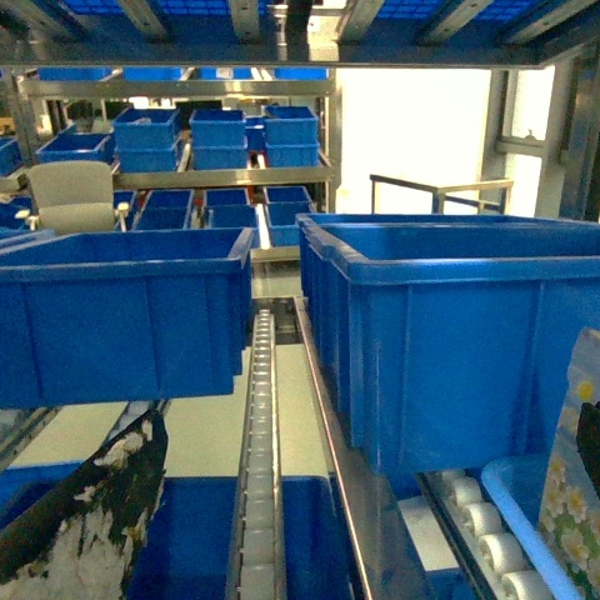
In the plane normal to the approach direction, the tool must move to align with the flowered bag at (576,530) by 13.6 centimetres right and 19.3 centimetres down.
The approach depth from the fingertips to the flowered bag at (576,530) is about 11.2 centimetres.
